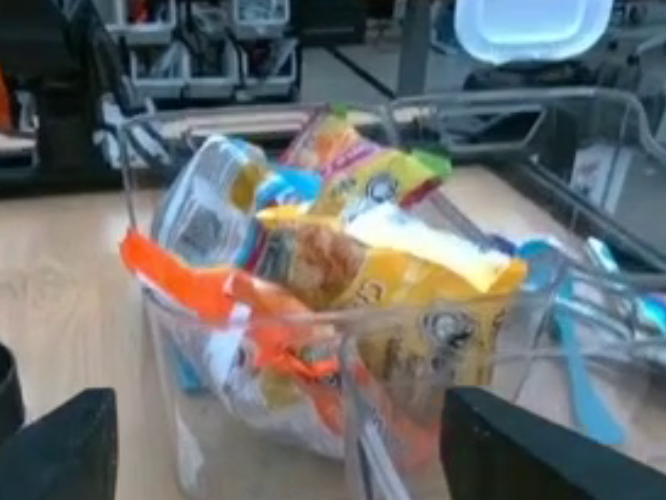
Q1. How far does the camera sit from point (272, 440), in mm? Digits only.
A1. 367

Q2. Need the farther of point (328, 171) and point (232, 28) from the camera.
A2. point (232, 28)

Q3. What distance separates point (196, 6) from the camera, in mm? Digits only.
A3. 2283

